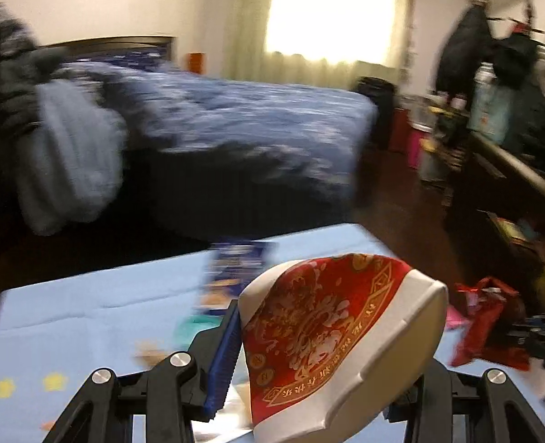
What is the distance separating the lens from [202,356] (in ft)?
0.26

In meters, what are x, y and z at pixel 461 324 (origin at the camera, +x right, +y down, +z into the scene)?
(0.231, 0.126, 0.267)

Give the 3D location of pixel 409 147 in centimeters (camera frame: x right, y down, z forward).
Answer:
(137.9, -77.5, 250.8)

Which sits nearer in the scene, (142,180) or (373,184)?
(142,180)

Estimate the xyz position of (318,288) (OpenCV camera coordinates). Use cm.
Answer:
(1.5, 2.2, 8.8)

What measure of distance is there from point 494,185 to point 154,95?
1302mm

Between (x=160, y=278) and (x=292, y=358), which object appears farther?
(x=160, y=278)

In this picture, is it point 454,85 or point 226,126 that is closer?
point 226,126

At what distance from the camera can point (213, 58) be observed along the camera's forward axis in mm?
3075

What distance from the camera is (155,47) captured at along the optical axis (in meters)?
2.08

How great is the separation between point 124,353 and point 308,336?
23.0 cm

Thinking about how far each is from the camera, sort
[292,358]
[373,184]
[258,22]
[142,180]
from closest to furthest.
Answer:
[292,358]
[142,180]
[373,184]
[258,22]

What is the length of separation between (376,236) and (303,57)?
2462mm

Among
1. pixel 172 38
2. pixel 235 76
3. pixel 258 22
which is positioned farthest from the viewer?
pixel 235 76

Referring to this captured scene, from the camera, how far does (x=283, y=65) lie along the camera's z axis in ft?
9.58

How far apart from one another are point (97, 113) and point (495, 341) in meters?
0.87

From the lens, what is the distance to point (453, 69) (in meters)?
1.20

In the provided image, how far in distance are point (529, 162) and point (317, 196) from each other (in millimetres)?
825

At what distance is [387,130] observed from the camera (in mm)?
2642

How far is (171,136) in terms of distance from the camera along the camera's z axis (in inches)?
27.22

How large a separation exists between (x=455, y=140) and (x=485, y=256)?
3.328 ft

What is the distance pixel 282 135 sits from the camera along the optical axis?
66.6 centimetres

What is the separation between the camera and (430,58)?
2.19 m
